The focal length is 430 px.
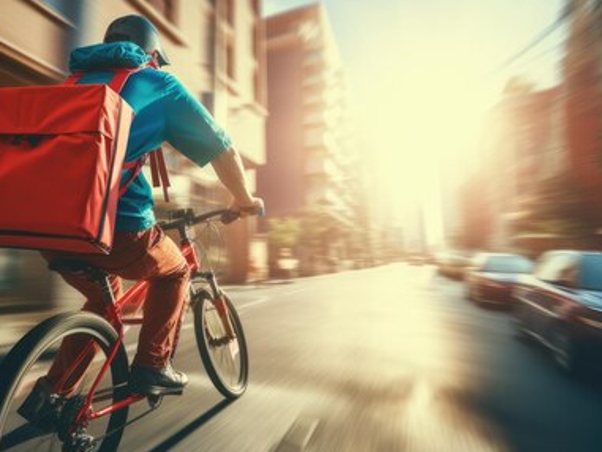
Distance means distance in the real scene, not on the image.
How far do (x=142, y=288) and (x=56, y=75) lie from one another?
7.14 m

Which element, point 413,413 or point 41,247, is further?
point 413,413

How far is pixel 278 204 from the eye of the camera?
46026 mm

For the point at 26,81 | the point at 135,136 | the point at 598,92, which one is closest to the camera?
the point at 135,136

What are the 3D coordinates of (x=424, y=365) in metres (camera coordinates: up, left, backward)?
(-1.32, -1.12, -4.31)

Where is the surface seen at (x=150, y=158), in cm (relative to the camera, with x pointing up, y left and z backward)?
(32, 72, -196)

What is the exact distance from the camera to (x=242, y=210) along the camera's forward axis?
7.97 feet

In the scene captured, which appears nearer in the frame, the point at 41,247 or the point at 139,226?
the point at 41,247

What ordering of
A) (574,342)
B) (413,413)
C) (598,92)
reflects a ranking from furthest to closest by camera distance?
(598,92), (574,342), (413,413)

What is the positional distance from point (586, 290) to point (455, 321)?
2987mm

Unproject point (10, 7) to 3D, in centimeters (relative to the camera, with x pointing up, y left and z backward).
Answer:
(372, 492, -655)

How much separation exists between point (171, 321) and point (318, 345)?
323 cm

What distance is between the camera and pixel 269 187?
46958mm

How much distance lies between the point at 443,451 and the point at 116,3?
11.4 metres

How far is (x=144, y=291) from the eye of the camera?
84.9 inches

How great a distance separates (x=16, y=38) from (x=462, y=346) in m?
8.23

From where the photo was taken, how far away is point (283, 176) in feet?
152

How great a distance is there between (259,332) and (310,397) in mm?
2583

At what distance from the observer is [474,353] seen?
5.11m

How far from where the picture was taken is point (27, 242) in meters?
1.23

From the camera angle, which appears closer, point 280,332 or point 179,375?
point 179,375

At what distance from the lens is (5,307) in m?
5.55

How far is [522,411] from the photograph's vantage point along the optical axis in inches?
126
